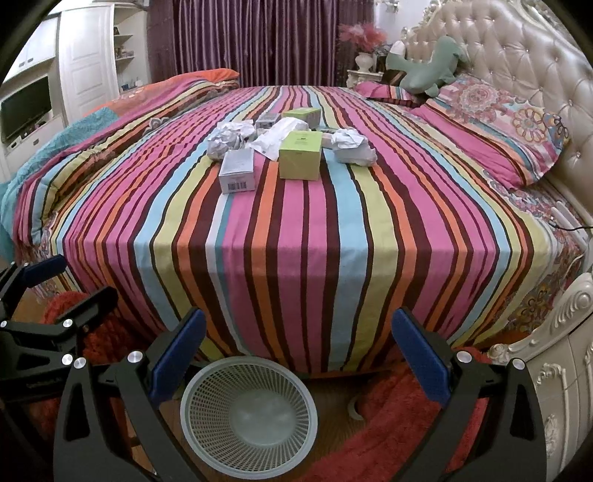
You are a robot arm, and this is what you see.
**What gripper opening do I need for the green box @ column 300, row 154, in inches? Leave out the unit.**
2.3

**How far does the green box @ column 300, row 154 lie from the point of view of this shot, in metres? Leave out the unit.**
0.291

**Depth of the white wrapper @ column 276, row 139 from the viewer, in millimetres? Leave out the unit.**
374

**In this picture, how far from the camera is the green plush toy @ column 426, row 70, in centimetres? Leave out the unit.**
70.2

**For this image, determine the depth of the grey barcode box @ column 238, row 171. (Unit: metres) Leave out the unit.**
0.276

